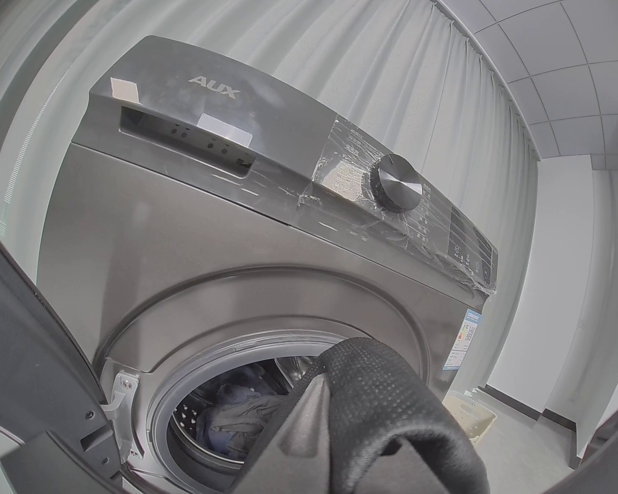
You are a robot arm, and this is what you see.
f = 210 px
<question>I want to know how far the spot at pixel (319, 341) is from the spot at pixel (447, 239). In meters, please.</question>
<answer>0.202 metres</answer>
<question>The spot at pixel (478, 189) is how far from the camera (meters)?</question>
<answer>1.107 metres</answer>
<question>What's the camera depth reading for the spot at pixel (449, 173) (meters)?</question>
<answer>0.988 metres</answer>
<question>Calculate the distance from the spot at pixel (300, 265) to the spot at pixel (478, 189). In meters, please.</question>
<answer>1.497 metres</answer>
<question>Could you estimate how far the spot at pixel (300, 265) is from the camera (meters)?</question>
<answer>0.185 metres</answer>
